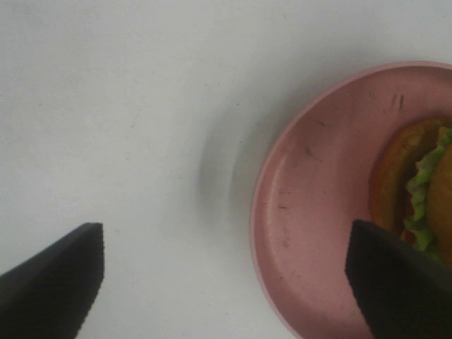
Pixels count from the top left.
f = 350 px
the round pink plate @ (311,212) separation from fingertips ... 12.8 centimetres.
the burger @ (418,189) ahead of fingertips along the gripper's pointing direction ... 8.8 centimetres.
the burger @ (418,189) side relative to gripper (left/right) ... Right.
